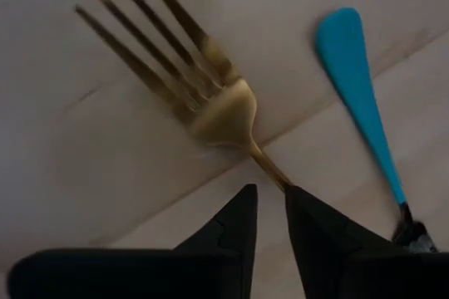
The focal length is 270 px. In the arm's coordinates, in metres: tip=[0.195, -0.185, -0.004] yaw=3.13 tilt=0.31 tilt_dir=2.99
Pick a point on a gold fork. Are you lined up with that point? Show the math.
Gold fork: pixel (200, 95)
Going straight down, the gripper lands at: (263, 183)
Offset right in the image ≈ -0.025 m
Offset up in the image ≈ 0.041 m
Image right, in the arm's axes = (cos(yaw), sin(yaw)) = (cos(3.13), sin(3.13)) = (-1.000, 0.012)
Image up, in the arm's axes = (-sin(yaw), cos(yaw)) = (-0.012, -1.000)
Move = offset right × image right + offset up × image up = -0.025 × (-1.000, 0.012) + 0.041 × (-0.012, -1.000) = (0.025, -0.041) m
New position = tip + move = (0.195, -0.185) + (0.025, -0.041) = (0.220, -0.226) m
Length of the move = √(0.025² + (-0.041)²) = 0.048 m
Lined up (within 0.02 m)? 0.048 ≥ 0.02, so no
